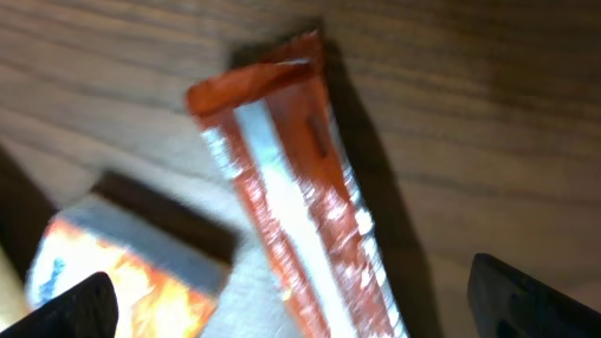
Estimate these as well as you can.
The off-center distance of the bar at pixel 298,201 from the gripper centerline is 0.6 cm to the right.
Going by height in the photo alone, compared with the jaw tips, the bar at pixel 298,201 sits higher.
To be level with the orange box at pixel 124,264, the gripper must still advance 4.7 cm.
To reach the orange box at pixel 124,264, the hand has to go left.
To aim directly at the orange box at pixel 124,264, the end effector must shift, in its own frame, down.
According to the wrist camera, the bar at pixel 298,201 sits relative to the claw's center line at 0.2 cm up.
